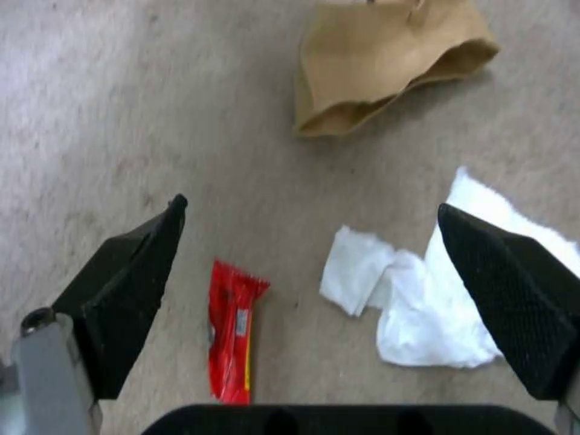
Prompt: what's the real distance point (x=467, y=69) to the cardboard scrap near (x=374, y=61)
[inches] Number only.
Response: 3.8

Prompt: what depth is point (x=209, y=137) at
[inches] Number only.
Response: 10.5

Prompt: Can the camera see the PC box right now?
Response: no

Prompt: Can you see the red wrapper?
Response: yes

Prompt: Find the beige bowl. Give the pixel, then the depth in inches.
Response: can't see any beige bowl

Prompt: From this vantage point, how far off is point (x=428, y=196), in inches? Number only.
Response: 9.2

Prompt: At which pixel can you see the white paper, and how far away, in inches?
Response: (x=416, y=308), 7.3 in

